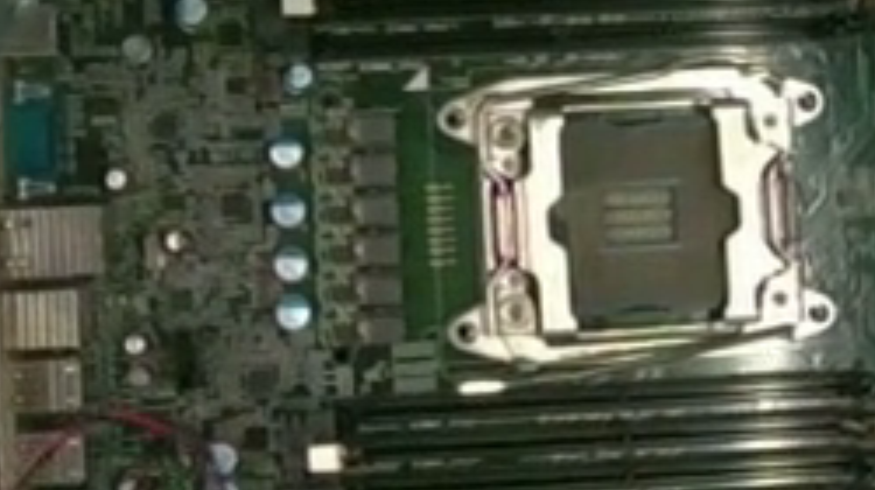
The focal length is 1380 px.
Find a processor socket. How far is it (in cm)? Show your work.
Location: (642, 183)
Endpoints: (626, 75), (644, 351)
Size in pixels = √((644 - 626)² + (351 - 75)²) = 277 px
Physical size ≈ 7.2 cm
Distance from the camera = focal length × physical size / size in pixels = 1380 × 7.2 / 277 = 35.9 cm
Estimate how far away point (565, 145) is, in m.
0.36
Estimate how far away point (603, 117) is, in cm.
36.0
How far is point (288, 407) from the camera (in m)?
0.36
